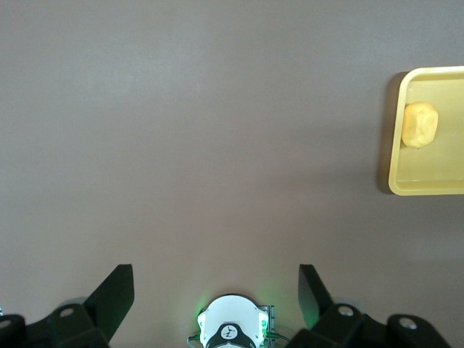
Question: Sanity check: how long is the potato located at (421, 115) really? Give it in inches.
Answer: 3.5

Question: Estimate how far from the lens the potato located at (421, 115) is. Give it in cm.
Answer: 53.9

